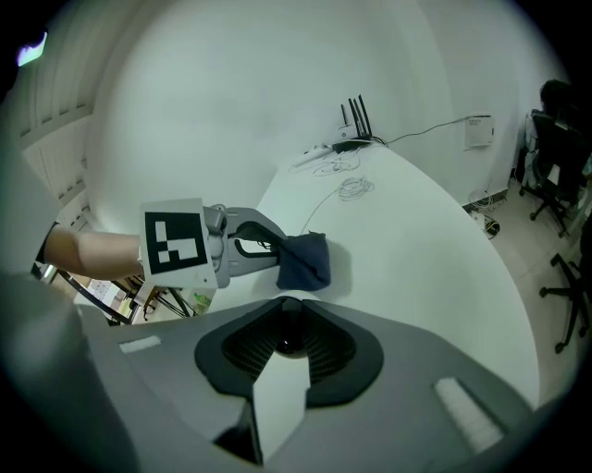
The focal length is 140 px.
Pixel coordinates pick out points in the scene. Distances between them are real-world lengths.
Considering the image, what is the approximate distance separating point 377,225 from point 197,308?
2004mm

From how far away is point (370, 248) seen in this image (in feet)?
0.753

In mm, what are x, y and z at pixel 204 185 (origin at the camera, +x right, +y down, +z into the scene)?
(-759, -391, 1049)

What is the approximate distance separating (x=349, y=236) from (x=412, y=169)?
29.2cm

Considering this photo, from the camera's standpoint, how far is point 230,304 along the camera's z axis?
0.281 metres

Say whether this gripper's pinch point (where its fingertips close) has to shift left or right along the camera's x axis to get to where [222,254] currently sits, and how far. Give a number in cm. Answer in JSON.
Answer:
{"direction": "left", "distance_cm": 7.9}

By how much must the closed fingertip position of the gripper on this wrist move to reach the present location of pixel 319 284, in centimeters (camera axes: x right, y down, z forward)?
(4.1, 1.8, 7.2)

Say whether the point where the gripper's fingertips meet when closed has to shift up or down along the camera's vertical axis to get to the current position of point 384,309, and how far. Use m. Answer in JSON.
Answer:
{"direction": "down", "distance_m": 0.054}

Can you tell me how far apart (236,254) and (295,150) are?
0.850m

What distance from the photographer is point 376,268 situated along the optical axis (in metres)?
0.201

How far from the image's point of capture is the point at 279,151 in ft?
2.737

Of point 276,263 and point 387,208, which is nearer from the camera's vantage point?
point 276,263

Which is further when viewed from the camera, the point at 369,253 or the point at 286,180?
the point at 286,180

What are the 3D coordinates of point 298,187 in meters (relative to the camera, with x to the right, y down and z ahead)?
(0.018, -0.175, 0.543)

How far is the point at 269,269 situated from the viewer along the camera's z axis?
0.306 m

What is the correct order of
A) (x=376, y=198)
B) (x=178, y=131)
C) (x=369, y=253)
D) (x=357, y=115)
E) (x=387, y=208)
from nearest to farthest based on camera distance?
(x=369, y=253) < (x=387, y=208) < (x=376, y=198) < (x=357, y=115) < (x=178, y=131)

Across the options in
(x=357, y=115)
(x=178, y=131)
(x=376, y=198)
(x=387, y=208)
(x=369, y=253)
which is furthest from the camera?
(x=178, y=131)

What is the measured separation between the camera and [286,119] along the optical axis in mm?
692

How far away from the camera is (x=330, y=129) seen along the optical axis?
710 mm

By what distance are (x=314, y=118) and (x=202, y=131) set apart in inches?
29.99

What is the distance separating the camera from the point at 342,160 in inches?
20.76

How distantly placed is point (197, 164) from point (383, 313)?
133.6 cm

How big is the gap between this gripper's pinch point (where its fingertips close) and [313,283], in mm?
79

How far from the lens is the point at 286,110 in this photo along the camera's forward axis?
2.146 ft

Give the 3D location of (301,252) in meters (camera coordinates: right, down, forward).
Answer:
(0.010, 0.029, 0.187)

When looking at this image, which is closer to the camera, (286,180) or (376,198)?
(376,198)

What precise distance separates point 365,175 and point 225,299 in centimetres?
52.4
